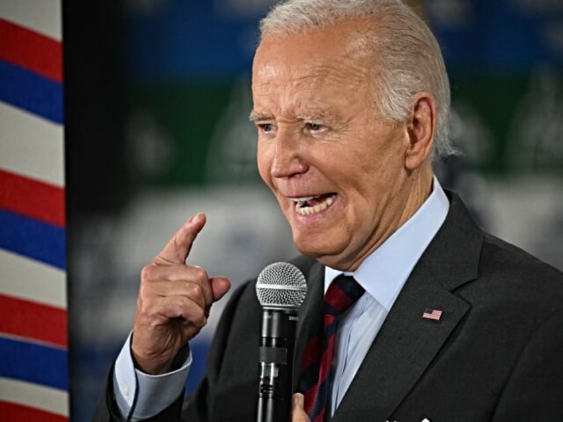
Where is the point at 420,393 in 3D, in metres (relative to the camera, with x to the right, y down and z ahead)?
(0.28, 0.37, 4.00)

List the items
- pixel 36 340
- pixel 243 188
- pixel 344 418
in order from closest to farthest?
pixel 344 418, pixel 36 340, pixel 243 188

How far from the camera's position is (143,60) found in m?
6.75

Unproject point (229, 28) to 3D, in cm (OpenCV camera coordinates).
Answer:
(-18, -62, 668)

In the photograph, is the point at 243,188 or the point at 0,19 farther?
the point at 243,188

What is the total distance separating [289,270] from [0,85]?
183cm

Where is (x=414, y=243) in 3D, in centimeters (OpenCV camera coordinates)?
(30, 7, 443)

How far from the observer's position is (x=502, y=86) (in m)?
6.54

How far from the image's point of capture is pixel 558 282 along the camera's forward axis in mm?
4145

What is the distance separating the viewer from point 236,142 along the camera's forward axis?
21.9 ft

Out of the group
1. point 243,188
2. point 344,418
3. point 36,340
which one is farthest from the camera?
point 243,188

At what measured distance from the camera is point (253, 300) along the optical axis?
508cm

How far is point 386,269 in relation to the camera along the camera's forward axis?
4402 mm

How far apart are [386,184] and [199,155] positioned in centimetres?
245

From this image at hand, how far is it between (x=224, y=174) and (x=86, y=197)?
1.56 feet

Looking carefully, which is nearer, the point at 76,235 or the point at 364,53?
the point at 364,53

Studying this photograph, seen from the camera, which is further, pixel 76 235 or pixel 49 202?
pixel 76 235

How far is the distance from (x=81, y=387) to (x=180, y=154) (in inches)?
34.1

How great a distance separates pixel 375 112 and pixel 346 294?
490 mm

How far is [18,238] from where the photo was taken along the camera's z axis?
5441mm

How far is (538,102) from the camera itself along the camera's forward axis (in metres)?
6.49

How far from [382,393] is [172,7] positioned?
2.92 meters

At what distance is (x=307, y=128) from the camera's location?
4246 mm
